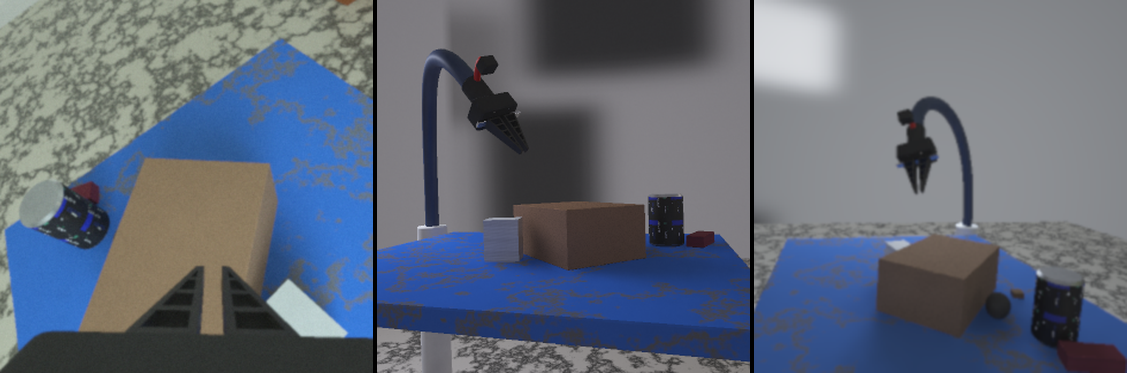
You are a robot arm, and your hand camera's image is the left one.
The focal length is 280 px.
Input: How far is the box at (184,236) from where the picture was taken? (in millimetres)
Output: around 295 mm
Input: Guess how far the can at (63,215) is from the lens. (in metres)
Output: around 0.387 m
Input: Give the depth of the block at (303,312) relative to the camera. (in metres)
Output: around 0.233 m
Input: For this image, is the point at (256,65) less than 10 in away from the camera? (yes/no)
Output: no
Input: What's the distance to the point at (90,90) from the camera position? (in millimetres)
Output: around 2392 mm
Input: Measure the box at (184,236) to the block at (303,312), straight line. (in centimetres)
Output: around 13.8 cm
